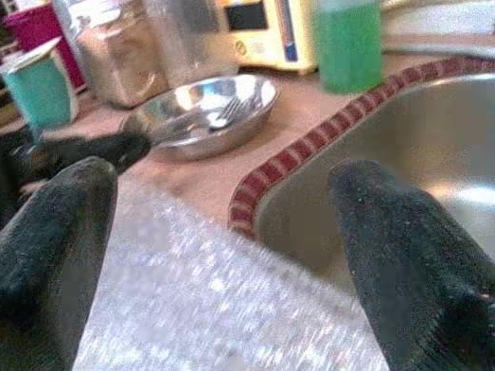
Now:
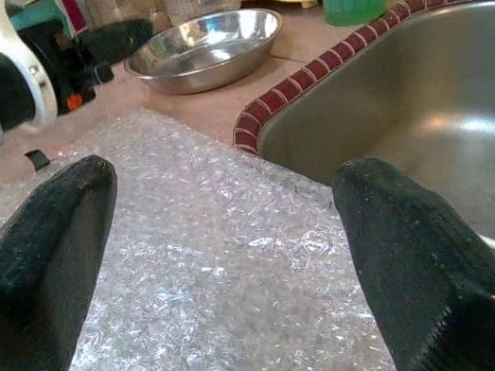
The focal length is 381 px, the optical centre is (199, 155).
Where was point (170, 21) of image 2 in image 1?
[168, 84]
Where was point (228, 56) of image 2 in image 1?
[225, 123]
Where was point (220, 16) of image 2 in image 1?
[216, 81]
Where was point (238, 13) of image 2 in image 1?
[235, 79]
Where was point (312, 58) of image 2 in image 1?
[311, 127]
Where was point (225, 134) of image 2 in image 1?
[220, 211]
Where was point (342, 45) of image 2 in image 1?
[340, 115]
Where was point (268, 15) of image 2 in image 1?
[265, 83]
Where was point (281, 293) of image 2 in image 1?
out of view
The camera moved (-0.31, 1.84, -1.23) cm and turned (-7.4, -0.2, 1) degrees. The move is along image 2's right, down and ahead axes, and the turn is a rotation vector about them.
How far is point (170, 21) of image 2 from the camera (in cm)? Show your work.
Match in image 1: (168, 84)
Lens distortion: small
Without the rotation = (168, 84) rotated by (7.4, 0.2, -1) degrees = (167, 32)
Parallax in y = 32 - 21 = 11 px
Pixels from centre = 32 - 155 = -123 px
Depth = (focal length * move down - pixels from centre * move ahead) / parallax = (381 * 1.84 - (-123) * (-1.23)) / 11 = (701.04 - 151.29) / 11 = 549.75 / 11 = 50.0 cm
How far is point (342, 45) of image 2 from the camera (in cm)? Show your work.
Match in image 1: (340, 115)
Lens distortion: small
Without the rotation = (340, 115) rotated by (7.4, 0.2, -1) degrees = (344, 62)
Parallax in y = 62 - 45 = 17 px
Pixels from centre = 62 - 155 = -93 px
Depth = (focal length * move down - pixels from centre * move ahead) / parallax = (381 * 1.84 - (-93) * (-1.23)) / 17 = (701.04 - 114.39) / 17 = 586.65 / 17 = 34.5 cm
